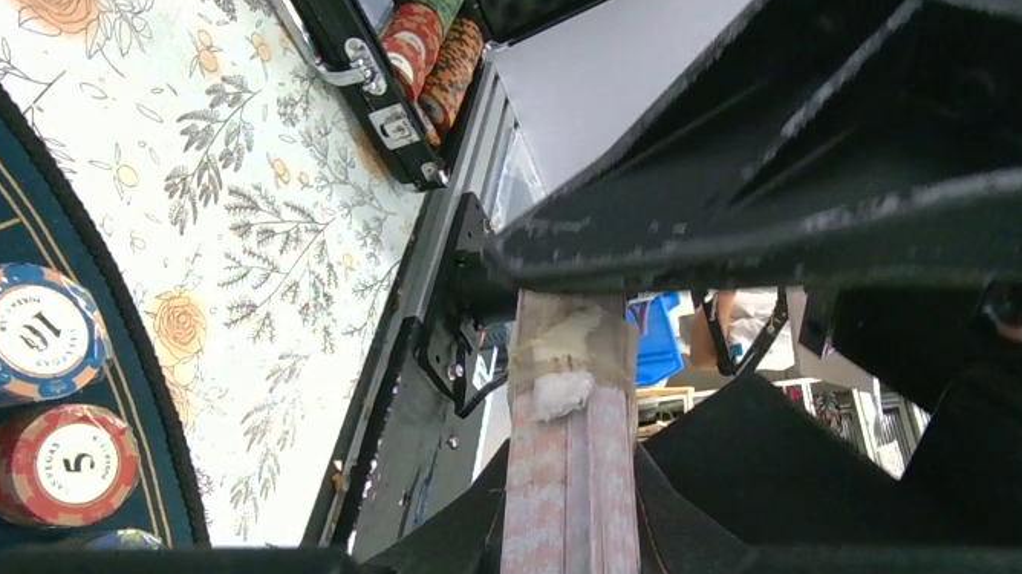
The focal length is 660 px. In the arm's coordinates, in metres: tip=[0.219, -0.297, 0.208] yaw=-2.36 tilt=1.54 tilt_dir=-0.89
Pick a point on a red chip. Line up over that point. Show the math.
Red chip: at (58, 453)
Spot straight below the gripper: (577, 443)
Gap right in the image ≈ 0.000 m
Gap up in the image ≈ 0.024 m
Image right, in the arm's axes = (cos(yaw), sin(yaw)) = (cos(-2.36), sin(-2.36)) = (-0.710, -0.704)
Image up, in the arm's axes = (-sin(yaw), cos(yaw)) = (0.704, -0.710)
Move = gap right × image right + gap up × image up = 0.000 × (-0.710, -0.704) + 0.024 × (0.704, -0.710) = (0.017, -0.017) m
Target = tip + move = (0.219, -0.297) + (0.017, -0.017) = (0.236, -0.314) m
Distance to move = √(0.017² + (-0.017)²) = 0.024 m
Already lined up (within 0.02 m)? 0.024 ≥ 0.02, so no
